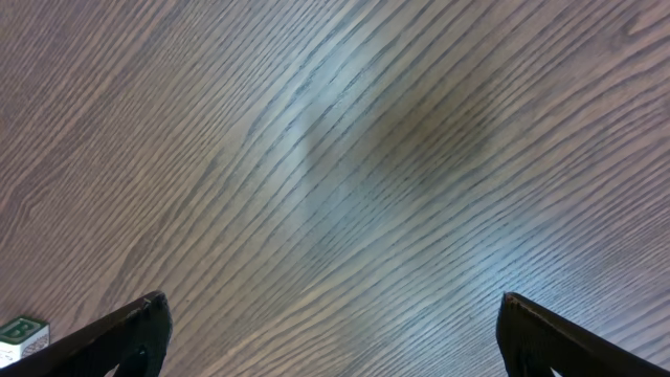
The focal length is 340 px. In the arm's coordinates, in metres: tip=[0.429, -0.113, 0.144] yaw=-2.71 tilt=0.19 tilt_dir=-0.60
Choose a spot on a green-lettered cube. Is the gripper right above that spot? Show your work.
Green-lettered cube: at (24, 333)
Where the gripper would land: (354, 181)
Offset right in the image ≈ -0.287 m
Offset up in the image ≈ -0.146 m
Image right, in the arm's axes = (cos(yaw), sin(yaw)) = (cos(-2.71), sin(-2.71)) = (-0.908, -0.418)
Image up, in the arm's axes = (-sin(yaw), cos(yaw)) = (0.418, -0.908)
Move = offset right * image right + offset up * image up = -0.287 * (-0.908, -0.418) + (-0.146) * (0.418, -0.908) = (0.200, 0.253) m
New position = tip + move = (0.429, -0.113) + (0.200, 0.253) = (0.629, 0.140) m
Distance to move = sqrt(0.200^2 + 0.253^2) = 0.323 m
Lined up (within 0.02 m)? 0.323 >= 0.02, so no
